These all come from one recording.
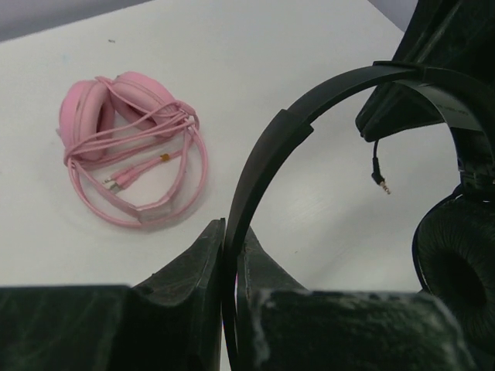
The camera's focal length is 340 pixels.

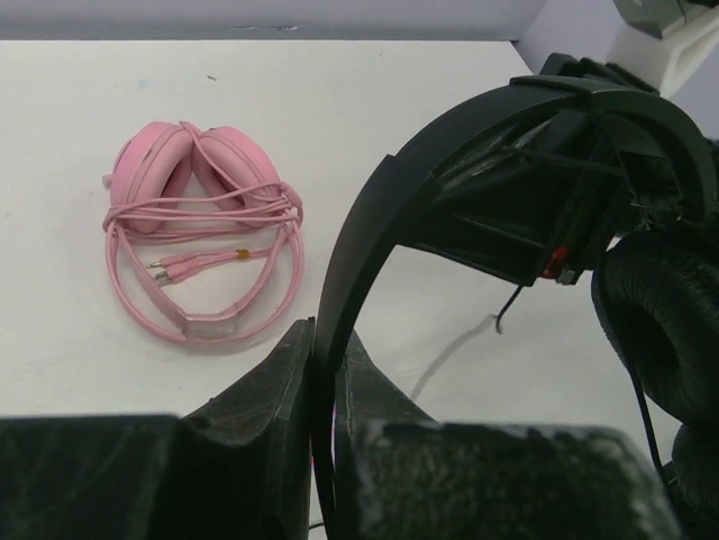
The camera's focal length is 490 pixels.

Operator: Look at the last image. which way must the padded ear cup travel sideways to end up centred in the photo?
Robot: left
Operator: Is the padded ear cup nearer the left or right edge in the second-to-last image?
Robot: right
